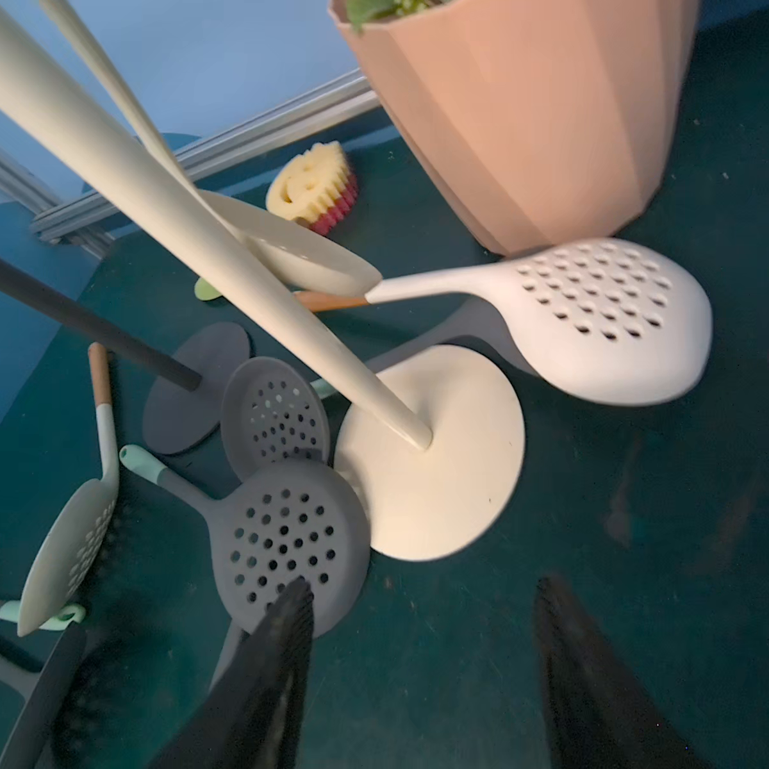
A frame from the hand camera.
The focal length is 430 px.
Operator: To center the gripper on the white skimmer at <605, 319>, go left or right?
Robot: right
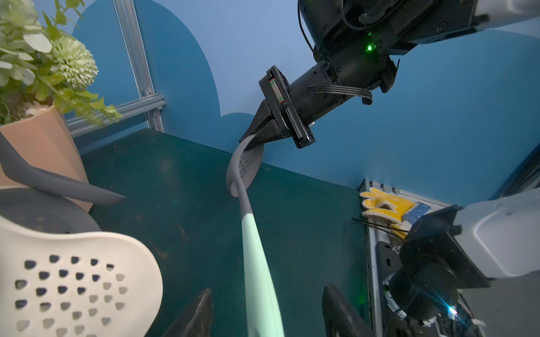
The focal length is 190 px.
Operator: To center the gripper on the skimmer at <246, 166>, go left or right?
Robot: left
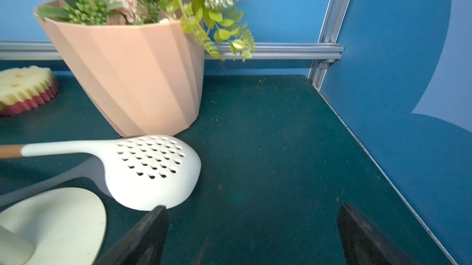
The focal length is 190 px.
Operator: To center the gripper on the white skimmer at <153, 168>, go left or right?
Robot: left
